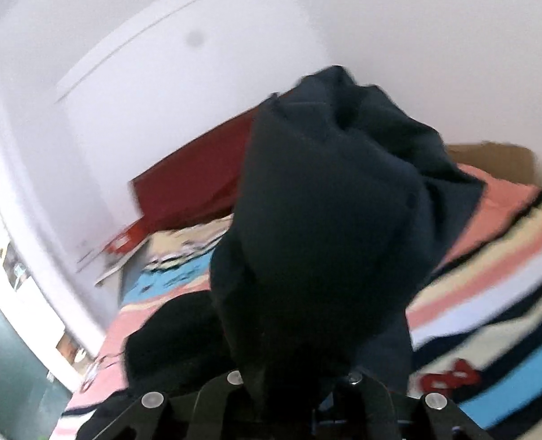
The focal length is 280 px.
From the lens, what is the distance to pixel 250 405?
6.8 centimetres

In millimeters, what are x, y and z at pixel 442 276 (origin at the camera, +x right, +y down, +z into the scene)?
(304, 94, 417)

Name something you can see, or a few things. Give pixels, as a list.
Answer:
- jacket (323, 225)

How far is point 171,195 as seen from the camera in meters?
1.610

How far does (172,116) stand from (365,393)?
182.1 cm

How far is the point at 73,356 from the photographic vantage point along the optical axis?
6.896ft

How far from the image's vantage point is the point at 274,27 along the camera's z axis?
143.7 centimetres

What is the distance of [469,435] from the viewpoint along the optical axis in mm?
38

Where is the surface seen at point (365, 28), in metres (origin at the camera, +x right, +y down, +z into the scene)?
(0.349, -0.781, 0.859)

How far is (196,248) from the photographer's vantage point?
137.9 cm

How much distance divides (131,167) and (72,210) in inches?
19.67

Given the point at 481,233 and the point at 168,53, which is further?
the point at 168,53

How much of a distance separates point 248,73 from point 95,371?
168.8 centimetres

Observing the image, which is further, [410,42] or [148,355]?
[410,42]

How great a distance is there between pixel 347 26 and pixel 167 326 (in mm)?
1331

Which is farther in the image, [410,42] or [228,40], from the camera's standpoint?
[228,40]

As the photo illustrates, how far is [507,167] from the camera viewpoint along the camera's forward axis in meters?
0.498

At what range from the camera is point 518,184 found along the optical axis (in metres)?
0.443
